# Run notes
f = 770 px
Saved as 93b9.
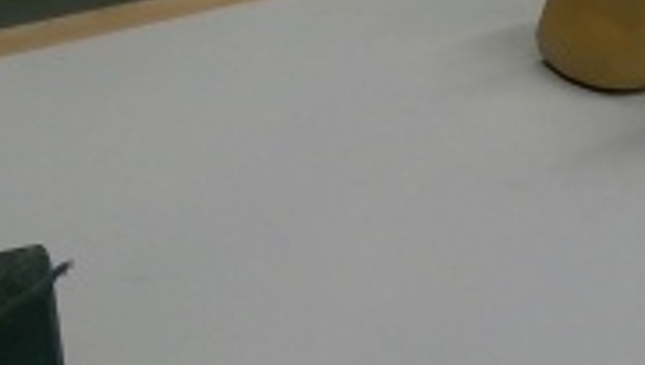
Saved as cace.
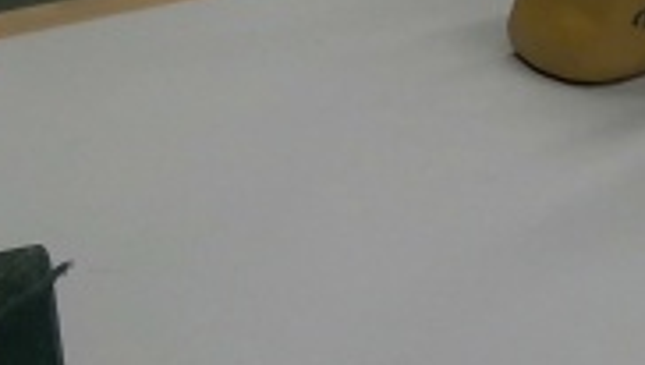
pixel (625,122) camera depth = 12.9 inches
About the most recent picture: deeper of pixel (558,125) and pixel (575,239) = pixel (558,125)
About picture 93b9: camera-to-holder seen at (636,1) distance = 13.0 inches
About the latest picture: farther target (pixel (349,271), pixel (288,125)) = pixel (288,125)
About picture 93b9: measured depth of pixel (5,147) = 12.6 inches
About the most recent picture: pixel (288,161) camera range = 11.7 inches
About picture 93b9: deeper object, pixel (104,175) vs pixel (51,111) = pixel (51,111)
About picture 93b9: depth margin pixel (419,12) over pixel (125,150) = 5.4 inches
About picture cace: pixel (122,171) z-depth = 11.4 inches
